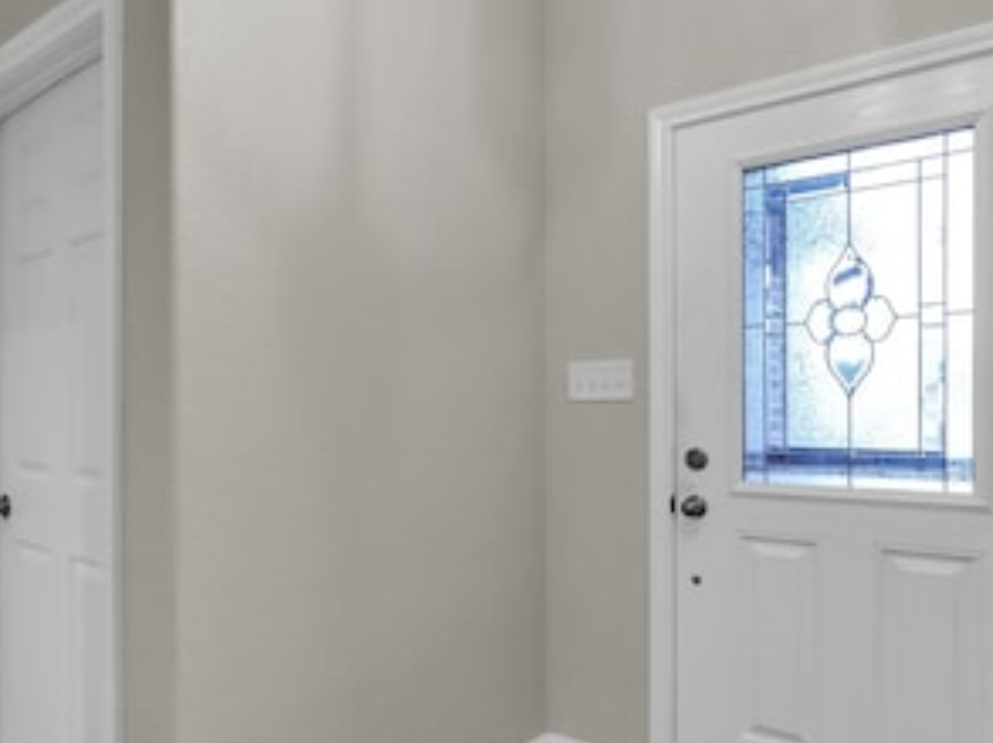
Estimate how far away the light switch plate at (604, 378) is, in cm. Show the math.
Opposite edges: (566, 381), (635, 380)
True span ≈ 21.3 cm
Span in pixels = sqrt((635 - 566)^2 + (381 - 380)^2) = 69 px
Focal length ≈ 800 px
Depth = focal length * true span / span in pixels = 800 * 21.3 / 69 = 247.0 cm
